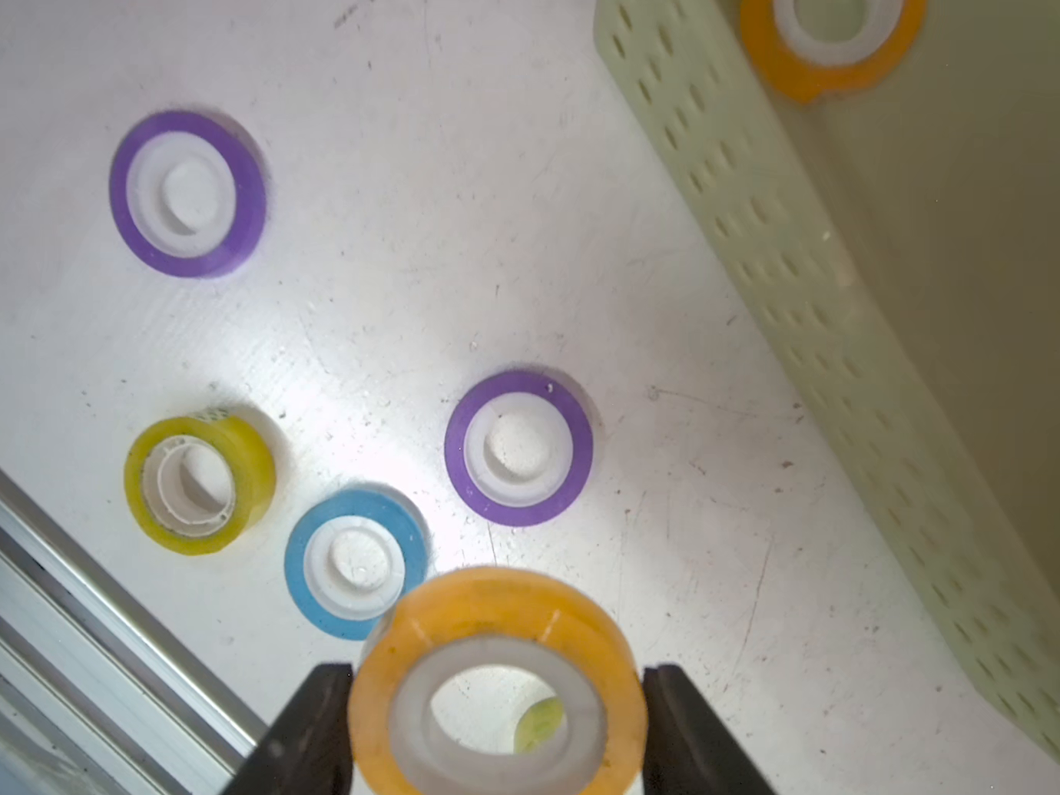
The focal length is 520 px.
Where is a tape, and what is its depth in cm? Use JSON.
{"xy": [513, 618], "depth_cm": 8.4}
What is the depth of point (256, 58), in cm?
18.0
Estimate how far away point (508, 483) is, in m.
0.197
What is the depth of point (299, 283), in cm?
19.0
